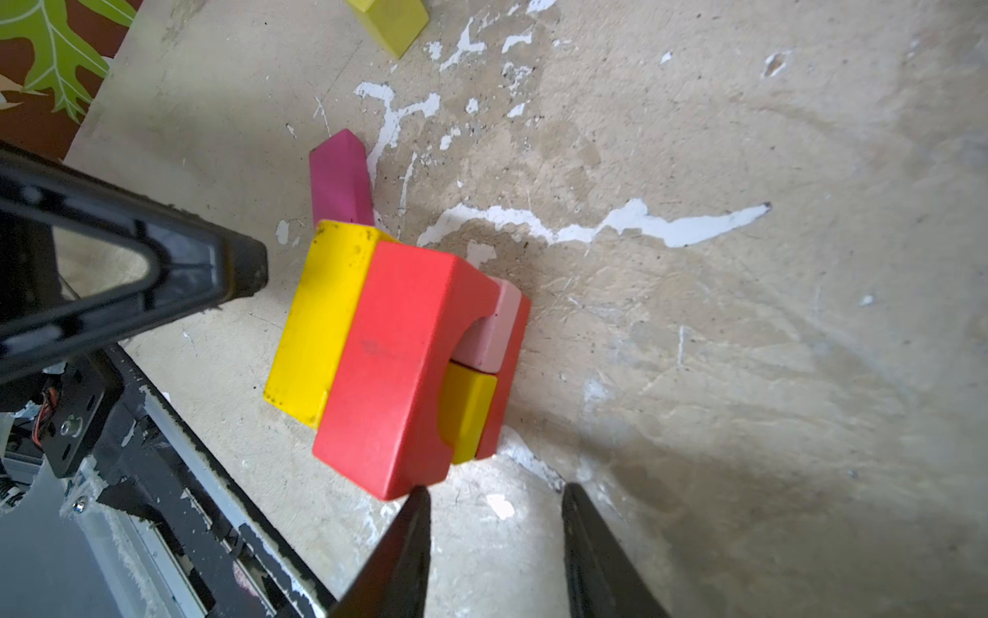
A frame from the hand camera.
**If the plain yellow cube at (392,31) were moved to the opposite side of the gripper, would it then be to the right of the gripper from the camera's view?**
yes

**Suppose the gripper picks items starting from the bottom of the frame and working up. Which of the plain yellow cube at (392,31) or the marked yellow cube at (341,250) does it pick first?**
the marked yellow cube

